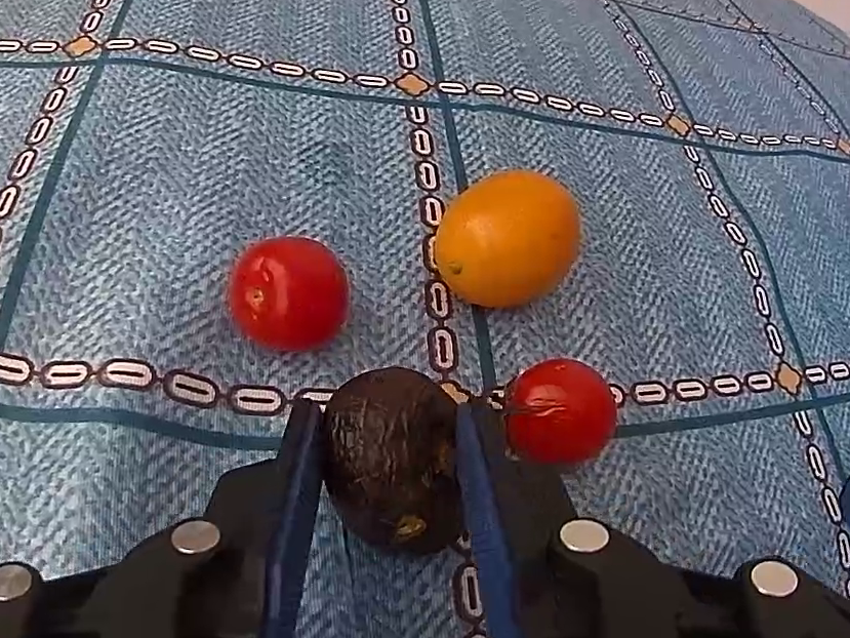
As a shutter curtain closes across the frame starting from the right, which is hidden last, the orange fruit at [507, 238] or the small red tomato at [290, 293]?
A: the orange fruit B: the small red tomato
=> B
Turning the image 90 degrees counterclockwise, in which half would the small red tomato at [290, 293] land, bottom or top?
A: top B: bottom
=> B
